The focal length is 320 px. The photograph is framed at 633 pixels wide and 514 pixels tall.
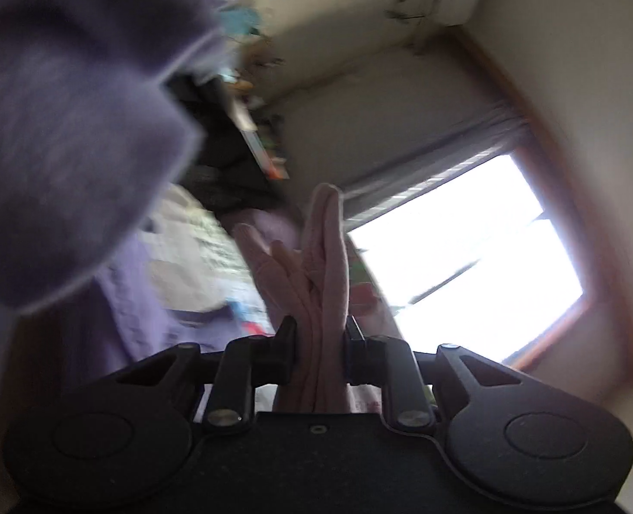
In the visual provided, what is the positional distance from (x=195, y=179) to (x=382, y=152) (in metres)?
1.021

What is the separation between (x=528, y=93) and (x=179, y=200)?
2176 millimetres

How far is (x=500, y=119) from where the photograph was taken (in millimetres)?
1683

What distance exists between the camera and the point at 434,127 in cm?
174.9

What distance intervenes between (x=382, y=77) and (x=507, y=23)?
0.975 metres

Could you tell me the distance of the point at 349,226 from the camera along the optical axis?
170.1 centimetres

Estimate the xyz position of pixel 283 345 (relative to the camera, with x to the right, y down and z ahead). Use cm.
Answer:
(-1.1, 3.0, 10.5)

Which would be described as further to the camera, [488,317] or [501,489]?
[488,317]

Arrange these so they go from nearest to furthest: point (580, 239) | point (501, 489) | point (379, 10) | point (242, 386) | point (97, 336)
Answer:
point (501, 489)
point (242, 386)
point (97, 336)
point (379, 10)
point (580, 239)

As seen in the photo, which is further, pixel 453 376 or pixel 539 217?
pixel 539 217

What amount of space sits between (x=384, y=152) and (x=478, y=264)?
0.875 meters

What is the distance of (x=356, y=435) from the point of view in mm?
57

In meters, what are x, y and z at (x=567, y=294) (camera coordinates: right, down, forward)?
(1.724, 0.273, 1.716)

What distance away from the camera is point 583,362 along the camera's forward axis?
1.569 m

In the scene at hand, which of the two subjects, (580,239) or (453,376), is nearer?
(453,376)

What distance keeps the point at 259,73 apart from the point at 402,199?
1.032 m

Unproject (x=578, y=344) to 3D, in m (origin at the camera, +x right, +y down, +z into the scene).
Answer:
(1.773, 0.611, 1.584)

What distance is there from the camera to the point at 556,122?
4.895 feet

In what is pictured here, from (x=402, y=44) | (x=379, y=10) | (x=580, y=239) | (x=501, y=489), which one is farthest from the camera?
(x=402, y=44)

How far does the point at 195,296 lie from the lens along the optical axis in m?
0.473

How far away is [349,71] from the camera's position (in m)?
1.888

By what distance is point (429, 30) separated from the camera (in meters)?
1.770

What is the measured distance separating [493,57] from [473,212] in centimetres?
115.7
